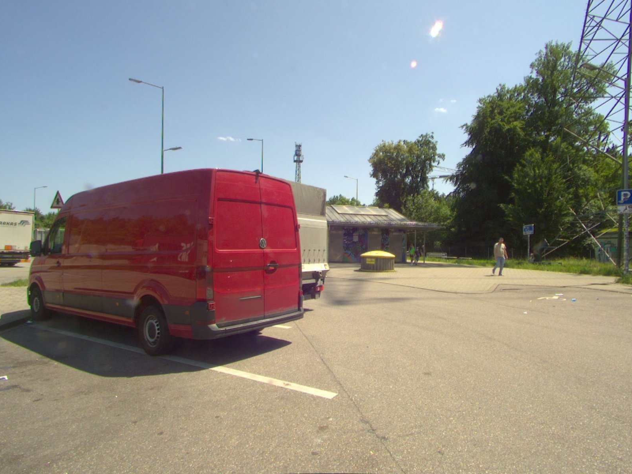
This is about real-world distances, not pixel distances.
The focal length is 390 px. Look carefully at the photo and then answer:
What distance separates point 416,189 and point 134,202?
58.7 m

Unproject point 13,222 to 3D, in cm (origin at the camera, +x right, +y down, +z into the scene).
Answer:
(-2193, -103, 2881)

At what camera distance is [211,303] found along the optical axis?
16.0 feet

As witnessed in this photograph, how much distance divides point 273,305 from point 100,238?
129 inches

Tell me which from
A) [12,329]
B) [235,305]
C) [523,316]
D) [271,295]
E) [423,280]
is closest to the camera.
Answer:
[235,305]

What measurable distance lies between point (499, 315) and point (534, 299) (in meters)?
3.42

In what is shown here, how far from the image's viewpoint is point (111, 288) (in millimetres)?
6236

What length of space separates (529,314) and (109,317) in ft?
27.6

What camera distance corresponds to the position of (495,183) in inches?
1976

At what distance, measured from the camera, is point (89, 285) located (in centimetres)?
670

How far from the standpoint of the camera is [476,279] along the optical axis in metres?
17.2

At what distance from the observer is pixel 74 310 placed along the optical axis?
23.3 ft

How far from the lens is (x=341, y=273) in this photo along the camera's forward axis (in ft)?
66.3

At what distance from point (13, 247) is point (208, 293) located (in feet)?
103

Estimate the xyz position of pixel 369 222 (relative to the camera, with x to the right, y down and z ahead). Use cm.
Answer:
(397, -104, 2843)

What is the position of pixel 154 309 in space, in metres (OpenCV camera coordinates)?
(-2.24, 0.97, 5.44)

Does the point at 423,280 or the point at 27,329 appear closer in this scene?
the point at 27,329

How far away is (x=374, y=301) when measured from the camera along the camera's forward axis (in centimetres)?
1099

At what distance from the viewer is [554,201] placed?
30070 mm

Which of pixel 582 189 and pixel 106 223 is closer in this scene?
pixel 106 223

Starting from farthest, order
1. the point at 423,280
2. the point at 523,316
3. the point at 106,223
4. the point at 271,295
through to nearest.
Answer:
1. the point at 423,280
2. the point at 523,316
3. the point at 106,223
4. the point at 271,295

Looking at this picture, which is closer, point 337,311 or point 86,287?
point 86,287

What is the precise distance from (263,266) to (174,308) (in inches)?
50.4
